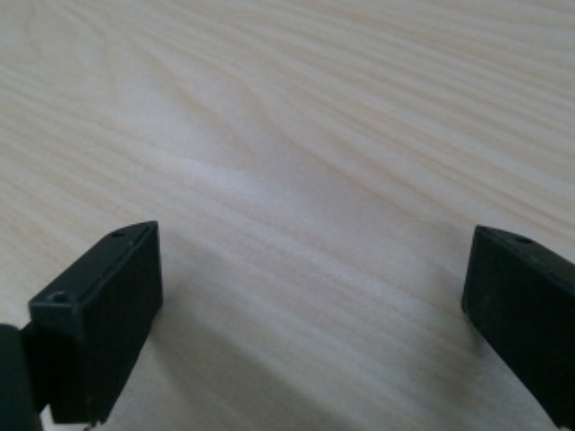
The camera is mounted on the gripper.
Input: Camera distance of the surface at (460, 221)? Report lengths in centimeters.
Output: 11.4 cm.
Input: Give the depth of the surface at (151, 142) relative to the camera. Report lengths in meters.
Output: 0.124 m.
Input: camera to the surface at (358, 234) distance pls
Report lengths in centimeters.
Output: 11.1 cm.
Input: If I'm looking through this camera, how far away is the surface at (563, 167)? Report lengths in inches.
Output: 4.9 in.
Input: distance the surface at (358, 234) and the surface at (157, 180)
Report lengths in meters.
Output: 0.062 m.
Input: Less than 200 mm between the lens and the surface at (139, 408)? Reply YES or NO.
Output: YES.
